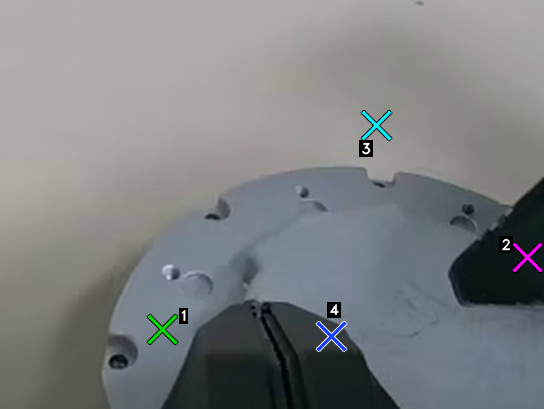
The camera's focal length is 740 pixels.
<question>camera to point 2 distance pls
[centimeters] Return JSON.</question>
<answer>{"result_cm": 12}</answer>
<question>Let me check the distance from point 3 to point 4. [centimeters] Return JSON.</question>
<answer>{"result_cm": 13}</answer>
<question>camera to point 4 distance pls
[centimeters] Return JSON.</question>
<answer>{"result_cm": 9}</answer>
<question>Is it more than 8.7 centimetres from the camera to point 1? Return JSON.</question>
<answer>{"result": true}</answer>
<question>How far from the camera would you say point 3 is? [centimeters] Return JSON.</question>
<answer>{"result_cm": 21}</answer>
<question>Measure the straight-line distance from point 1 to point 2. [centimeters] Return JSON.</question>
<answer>{"result_cm": 6}</answer>
